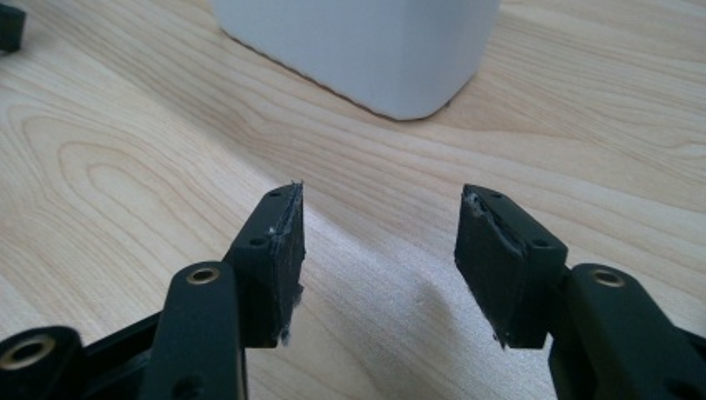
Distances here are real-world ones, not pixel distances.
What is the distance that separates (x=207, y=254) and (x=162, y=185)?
0.129 ft

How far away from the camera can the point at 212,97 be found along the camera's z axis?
0.174 meters

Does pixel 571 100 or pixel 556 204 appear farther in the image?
pixel 571 100

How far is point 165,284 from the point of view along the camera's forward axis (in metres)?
0.122

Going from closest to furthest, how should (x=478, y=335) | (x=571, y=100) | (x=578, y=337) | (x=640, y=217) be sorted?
(x=578, y=337) → (x=478, y=335) → (x=640, y=217) → (x=571, y=100)

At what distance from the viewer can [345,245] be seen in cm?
12.9

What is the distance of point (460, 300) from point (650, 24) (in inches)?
8.23

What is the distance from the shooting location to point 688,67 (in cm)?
18.3

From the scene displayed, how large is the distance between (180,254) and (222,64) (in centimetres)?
10.9

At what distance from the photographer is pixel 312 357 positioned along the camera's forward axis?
108mm

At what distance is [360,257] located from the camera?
0.126m

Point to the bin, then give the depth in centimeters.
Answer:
(367, 50), 13.9 centimeters

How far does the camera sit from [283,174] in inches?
5.80

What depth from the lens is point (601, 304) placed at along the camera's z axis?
0.198ft

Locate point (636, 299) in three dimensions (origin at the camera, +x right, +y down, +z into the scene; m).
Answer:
(0.049, 0.017, 0.062)

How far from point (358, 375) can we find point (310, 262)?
0.039 meters

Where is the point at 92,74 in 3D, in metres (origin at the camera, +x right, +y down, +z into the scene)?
(-0.134, -0.066, 0.186)

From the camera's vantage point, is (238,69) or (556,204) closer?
(556,204)
